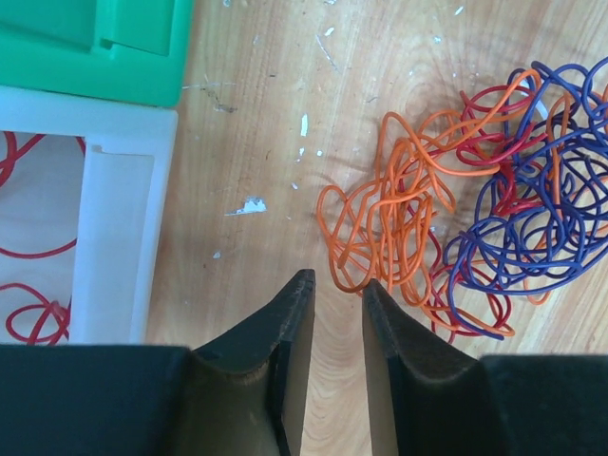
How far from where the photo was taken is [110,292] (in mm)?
151

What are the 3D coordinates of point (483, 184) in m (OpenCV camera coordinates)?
(0.086, -0.021, 0.190)

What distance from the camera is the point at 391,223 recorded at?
182 millimetres

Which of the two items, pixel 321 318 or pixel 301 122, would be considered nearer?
pixel 301 122

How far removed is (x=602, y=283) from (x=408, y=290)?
11.8cm

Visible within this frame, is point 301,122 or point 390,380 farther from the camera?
point 301,122

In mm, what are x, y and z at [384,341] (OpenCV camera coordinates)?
(17, 24, 85)

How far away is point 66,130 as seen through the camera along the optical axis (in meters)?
0.116

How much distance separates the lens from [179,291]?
0.645 feet

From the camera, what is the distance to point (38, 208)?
0.573 ft

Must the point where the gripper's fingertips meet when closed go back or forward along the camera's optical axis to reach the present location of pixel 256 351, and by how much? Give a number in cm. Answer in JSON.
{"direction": "back", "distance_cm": 7.0}

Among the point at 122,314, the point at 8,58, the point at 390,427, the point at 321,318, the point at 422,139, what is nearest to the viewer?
the point at 390,427

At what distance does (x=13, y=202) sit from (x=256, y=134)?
10.0 centimetres

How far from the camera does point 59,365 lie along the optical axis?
35 millimetres

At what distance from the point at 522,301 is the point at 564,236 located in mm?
62

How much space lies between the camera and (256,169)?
180mm

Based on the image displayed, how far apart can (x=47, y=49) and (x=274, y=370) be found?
0.096 m

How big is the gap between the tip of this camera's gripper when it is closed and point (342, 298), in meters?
0.059

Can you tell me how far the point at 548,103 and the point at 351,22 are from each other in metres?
0.097

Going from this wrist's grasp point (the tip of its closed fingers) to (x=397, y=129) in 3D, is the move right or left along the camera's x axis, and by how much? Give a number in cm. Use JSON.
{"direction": "right", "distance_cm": 2.9}

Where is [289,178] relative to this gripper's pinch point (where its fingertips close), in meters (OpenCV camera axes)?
(-0.019, -0.042, 0.034)

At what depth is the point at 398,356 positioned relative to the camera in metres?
0.073

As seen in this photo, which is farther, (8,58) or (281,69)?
(281,69)

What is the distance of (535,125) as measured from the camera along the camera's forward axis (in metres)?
0.167

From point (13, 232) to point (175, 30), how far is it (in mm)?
110

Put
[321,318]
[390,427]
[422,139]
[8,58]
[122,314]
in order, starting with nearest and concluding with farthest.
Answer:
[390,427], [8,58], [122,314], [422,139], [321,318]

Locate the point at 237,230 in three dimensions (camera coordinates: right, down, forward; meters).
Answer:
(-0.030, 0.001, 0.189)
